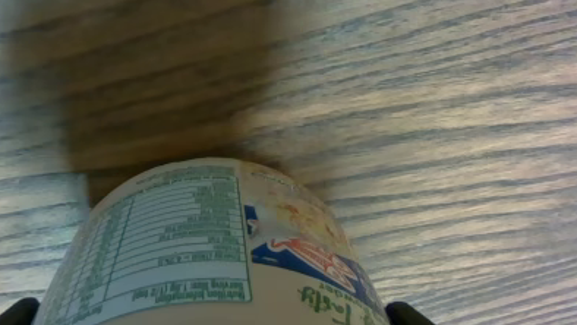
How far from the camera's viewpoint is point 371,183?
0.13m

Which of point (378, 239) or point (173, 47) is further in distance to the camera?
point (378, 239)

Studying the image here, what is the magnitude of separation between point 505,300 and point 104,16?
0.492ft

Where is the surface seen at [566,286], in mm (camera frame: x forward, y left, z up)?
(168, -90, -40)

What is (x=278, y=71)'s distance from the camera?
0.11m

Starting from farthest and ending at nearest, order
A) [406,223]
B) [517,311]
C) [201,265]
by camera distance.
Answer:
1. [517,311]
2. [406,223]
3. [201,265]

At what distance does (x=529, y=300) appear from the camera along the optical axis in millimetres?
168

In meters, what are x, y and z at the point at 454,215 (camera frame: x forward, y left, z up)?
(0.143, -0.047, -0.015)

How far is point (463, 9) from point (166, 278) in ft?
0.29

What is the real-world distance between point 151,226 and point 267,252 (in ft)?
0.07

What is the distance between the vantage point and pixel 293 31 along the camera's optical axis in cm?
10.7

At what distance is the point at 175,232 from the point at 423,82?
7.3 centimetres

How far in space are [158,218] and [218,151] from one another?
3.6cm

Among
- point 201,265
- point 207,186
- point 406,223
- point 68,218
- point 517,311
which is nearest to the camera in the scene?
point 201,265

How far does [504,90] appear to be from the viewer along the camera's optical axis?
0.13 metres

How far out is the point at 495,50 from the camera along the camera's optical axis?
12.1 cm

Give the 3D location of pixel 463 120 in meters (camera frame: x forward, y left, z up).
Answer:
(0.128, -0.044, 0.011)

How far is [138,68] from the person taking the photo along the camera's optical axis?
0.337 ft

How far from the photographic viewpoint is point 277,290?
0.07 meters

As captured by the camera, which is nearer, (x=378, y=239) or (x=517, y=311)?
(x=378, y=239)

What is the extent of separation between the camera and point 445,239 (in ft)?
0.48

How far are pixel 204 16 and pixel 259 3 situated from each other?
0.041 ft

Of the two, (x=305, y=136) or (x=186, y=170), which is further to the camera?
(x=305, y=136)
